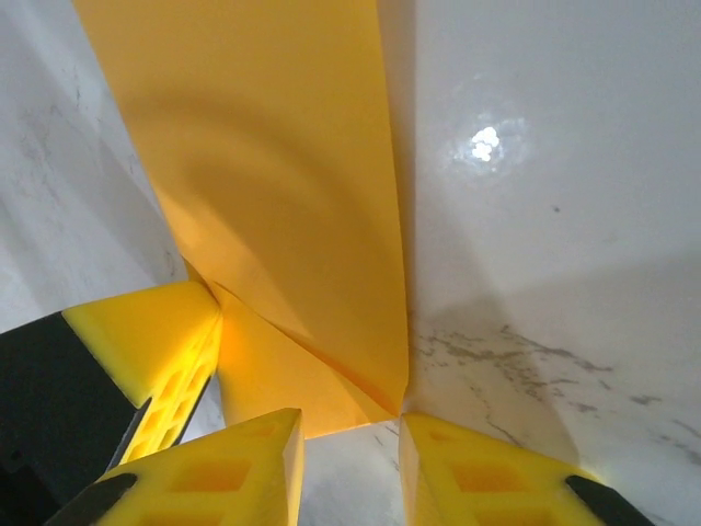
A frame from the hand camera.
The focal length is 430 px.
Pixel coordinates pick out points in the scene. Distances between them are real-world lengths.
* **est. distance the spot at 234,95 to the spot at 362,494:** 0.112 meters.
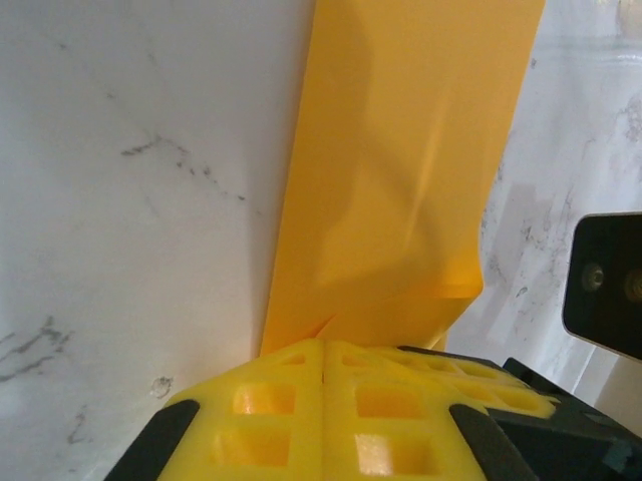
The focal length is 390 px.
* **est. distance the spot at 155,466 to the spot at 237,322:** 0.039 meters.
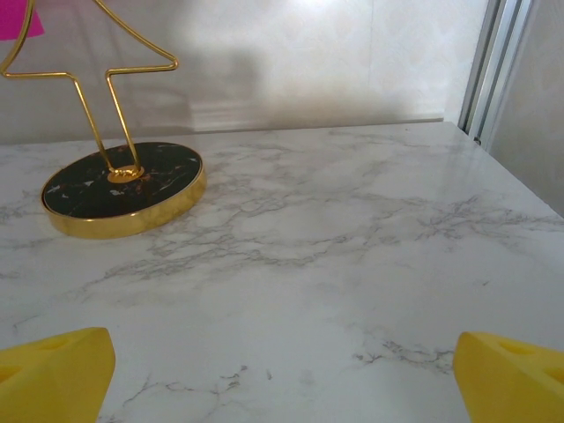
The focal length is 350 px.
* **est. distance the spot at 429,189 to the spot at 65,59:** 0.451 meters.
